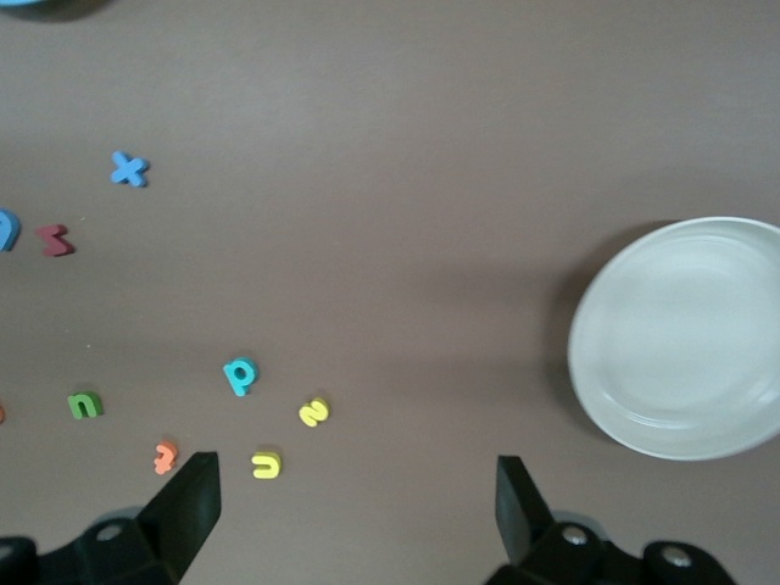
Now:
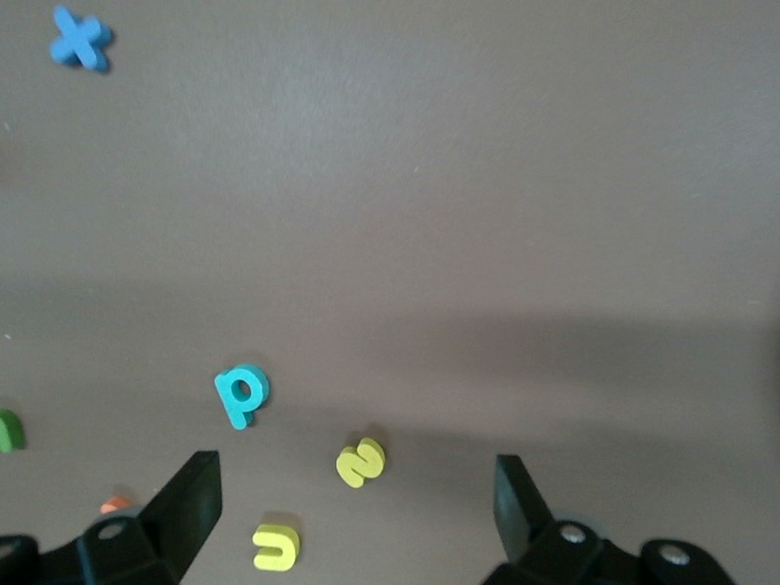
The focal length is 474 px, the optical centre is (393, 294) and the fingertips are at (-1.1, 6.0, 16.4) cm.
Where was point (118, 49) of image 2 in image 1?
[153, 172]
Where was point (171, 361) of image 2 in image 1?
[195, 357]
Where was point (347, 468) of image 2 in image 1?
[306, 415]
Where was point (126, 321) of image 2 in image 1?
[165, 334]
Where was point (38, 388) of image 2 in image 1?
[110, 376]
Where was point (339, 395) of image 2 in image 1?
[299, 373]
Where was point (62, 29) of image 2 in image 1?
[119, 165]
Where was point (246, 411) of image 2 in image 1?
[244, 385]
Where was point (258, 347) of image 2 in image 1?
[249, 347]
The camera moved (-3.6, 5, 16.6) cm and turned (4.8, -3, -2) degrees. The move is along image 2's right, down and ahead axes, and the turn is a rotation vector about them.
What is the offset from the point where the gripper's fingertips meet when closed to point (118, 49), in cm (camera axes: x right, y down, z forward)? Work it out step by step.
In image 1: (153, 172)
Lens distortion: small
Without the rotation = (153, 172) rotated by (-4.8, 3, 2) degrees = (191, 208)
Shift in y = 208 − 49 = 159 px
Pixels from centre = 208 − 294 = -86 px
Depth = (focal length × move down − pixels from centre × move ahead) / shift = (474 × 5 − (-86) × 16.6) / 159 = (2370 − (-1427.6)) / 159 = 3797.6 / 159 = 23.9 cm
Right of the camera ≈ -14.0 cm
Down from the camera ≈ -12.6 cm
From the fingertips = (right, down, depth) − fingertips = (-14.0, -12.6, 23.9) − (-1.1, 6.0, 16.4) = (-12.9, -18.6, 7.5) cm
Between the fingers? no
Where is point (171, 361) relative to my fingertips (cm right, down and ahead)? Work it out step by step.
In image 1: (195, 357)
Lens distortion: small
Without the rotation = (195, 357) rotated by (-4.8, 3, 2) degrees = (218, 390)
Shift in x = 218 − 171 = 47 px
Pixels from centre = 218 − 393 = -175 px
Depth = (focal length × move right − pixels from centre × move ahead) / shift = (474 × (-3.6) − (-175) × 16.6) / 47 = (-1706.4 − (-2905)) / 47 = 1198.6 / 47 = 25.5 cm
Right of the camera ≈ -12.1 cm
Down from the camera ≈ 3.6 cm
From the fingertips = (right, down, depth) − fingertips = (-12.1, 3.6, 25.5) − (-1.1, 6.0, 16.4) = (-11.0, -2.4, 9.1) cm
Between the fingers? no
